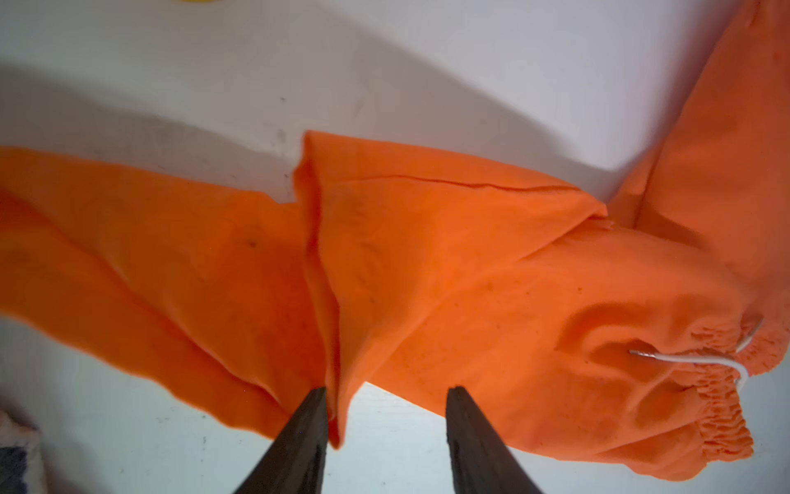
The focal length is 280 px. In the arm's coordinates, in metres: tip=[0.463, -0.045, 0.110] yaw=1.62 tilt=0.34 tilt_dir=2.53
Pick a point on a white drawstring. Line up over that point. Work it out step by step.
White drawstring: pixel (684, 359)
Going straight down, the gripper lands at: (361, 291)
Gap right in the picture ≈ 0.214 m
Gap up in the picture ≈ -0.044 m
Picture right, in the arm's axes = (cos(yaw), sin(yaw)) = (cos(1.62), sin(1.62)) = (-0.049, 0.999)
Picture up, in the arm's axes = (-sin(yaw), cos(yaw)) = (-0.999, -0.049)
Move = gap right × picture right + gap up × picture up = 0.214 × (-0.049, 0.999) + (-0.044) × (-0.999, -0.049) = (0.033, 0.216) m
Target = tip + move = (0.463, -0.045) + (0.033, 0.216) = (0.496, 0.171) m
Distance to move = √(0.033² + 0.216²) = 0.219 m
Lined up to begin with (within 0.02 m)? 0.219 ≥ 0.02, so no
